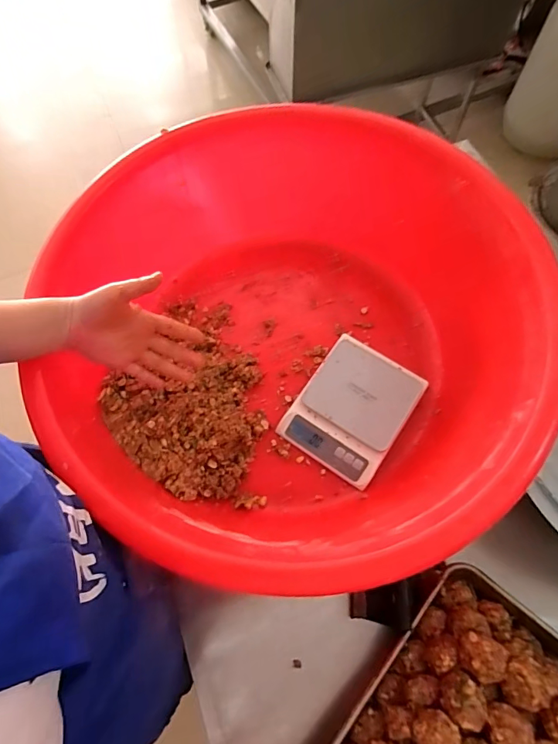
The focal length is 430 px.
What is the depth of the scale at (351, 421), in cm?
62.5
